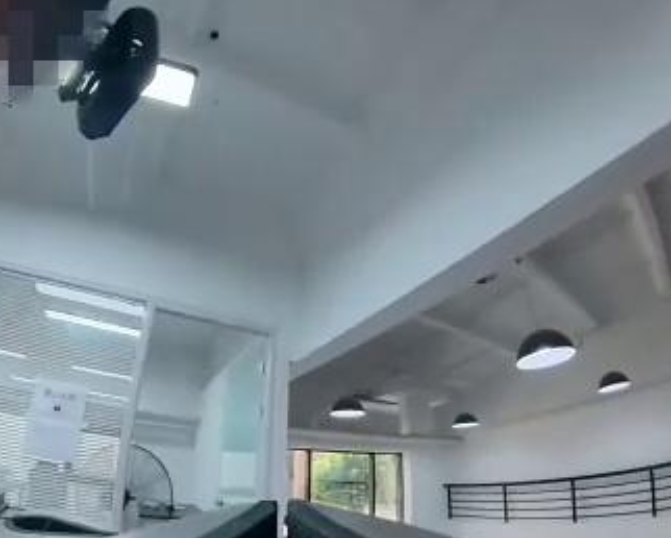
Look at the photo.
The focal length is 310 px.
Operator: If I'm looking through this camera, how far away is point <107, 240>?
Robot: 2.04m.
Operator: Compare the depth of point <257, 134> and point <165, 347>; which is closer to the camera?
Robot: Point <165, 347>.
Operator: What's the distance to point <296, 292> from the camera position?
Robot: 2.70m.
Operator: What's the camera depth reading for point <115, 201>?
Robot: 2.23m.
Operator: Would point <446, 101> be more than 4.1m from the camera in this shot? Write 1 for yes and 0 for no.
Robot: 0
